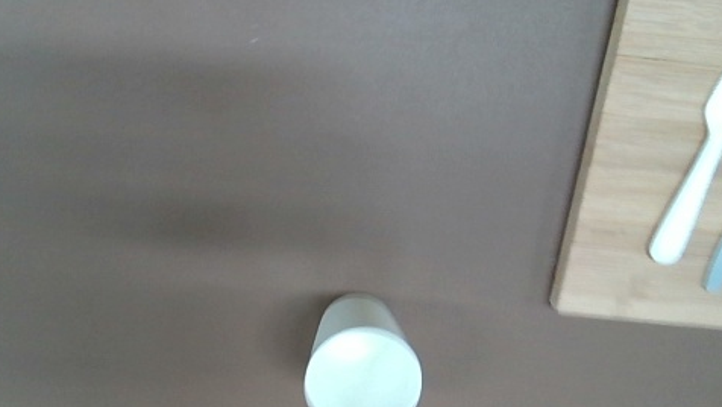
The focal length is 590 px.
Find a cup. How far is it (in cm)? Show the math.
Location: (364, 375)
Edge pixels: (312, 353), (421, 383)
Apparent size = √((421 - 312)² + (383 - 353)²) = 113 px
Physical size ≈ 7.2 cm
Distance from the camera = focal length · physical size / apparent size = 590 · 7.2 / 113 = 37.6 cm
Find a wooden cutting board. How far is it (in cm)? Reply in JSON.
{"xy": [680, 26], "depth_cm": 38.0}
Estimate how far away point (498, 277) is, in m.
0.445
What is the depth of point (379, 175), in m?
0.422
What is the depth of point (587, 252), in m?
0.424
